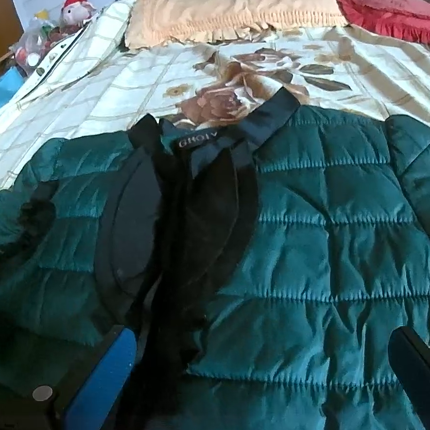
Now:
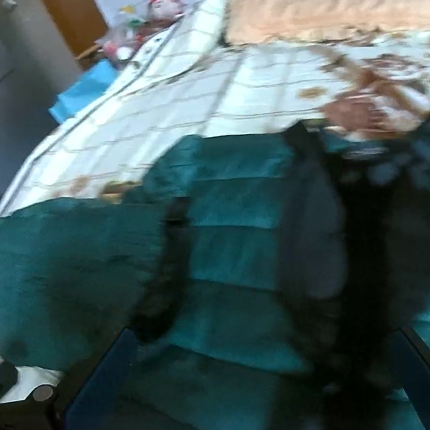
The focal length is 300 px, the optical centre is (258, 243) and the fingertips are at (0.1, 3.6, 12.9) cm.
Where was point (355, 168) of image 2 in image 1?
[180, 154]
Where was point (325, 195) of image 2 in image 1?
[149, 182]
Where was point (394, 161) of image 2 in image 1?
[218, 143]
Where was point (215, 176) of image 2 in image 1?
[67, 174]
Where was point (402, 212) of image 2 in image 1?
[216, 191]
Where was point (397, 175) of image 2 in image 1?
[216, 157]
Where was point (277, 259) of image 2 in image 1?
[95, 244]
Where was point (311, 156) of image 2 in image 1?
[144, 147]
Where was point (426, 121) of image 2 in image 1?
[262, 103]
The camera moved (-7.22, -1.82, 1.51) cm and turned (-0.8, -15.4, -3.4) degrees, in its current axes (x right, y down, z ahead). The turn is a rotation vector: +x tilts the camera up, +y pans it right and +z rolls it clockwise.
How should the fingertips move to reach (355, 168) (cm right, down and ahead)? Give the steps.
Same point in image 1: (180, 154)
Lens distortion: too large to triangulate
Estimated depth ≈ 22.3 cm
Right of the camera ≈ 7.7 cm
Down from the camera ≈ -6.0 cm
From the fingertips = (right, down, depth) - fingertips = (7.7, -6.0, 22.3) - (0.1, 3.6, 12.9) = (7.6, -9.6, 9.4) cm
Is that point where the fingertips would close? no
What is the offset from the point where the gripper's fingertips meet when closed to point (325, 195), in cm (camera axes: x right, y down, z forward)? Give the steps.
Same point in image 1: (149, 182)
Lens distortion: too large to triangulate
Estimated depth ≈ 22.0 cm
Right of the camera ≈ 5.1 cm
Down from the camera ≈ -3.7 cm
From the fingertips = (right, down, depth) - fingertips = (5.1, -3.7, 22.0) - (0.1, 3.6, 12.9) = (5.0, -7.3, 9.1) cm
Is that point where the fingertips would close? no
